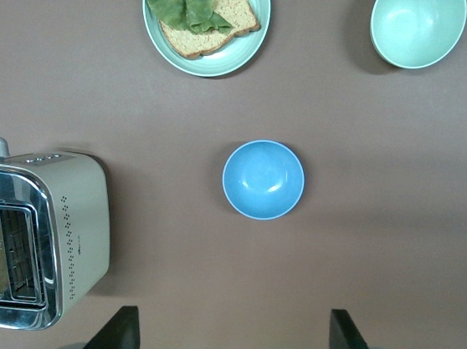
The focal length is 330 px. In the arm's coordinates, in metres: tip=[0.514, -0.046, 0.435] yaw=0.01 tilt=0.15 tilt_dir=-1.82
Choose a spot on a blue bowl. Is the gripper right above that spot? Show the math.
Blue bowl: pixel (263, 171)
Going straight down, the gripper lands at: (258, 183)
Gap right in the picture ≈ 0.009 m
Gap up in the picture ≈ 0.023 m
Picture right, in the arm's axes = (cos(yaw), sin(yaw)) = (cos(0.01), sin(0.01)) = (1.000, 0.010)
Picture up, in the arm's axes = (-sin(yaw), cos(yaw)) = (-0.010, 1.000)
Move = gap right × picture right + gap up × picture up = 0.009 × (1.000, 0.010) + 0.023 × (-0.010, 1.000) = (0.009, 0.023) m
Target = tip + move = (0.514, -0.046) + (0.009, 0.023) = (0.523, -0.023) m
Distance to move = √(0.009² + 0.023²) = 0.025 m
Lined up (within 0.02 m)? 0.025 ≥ 0.02, so no
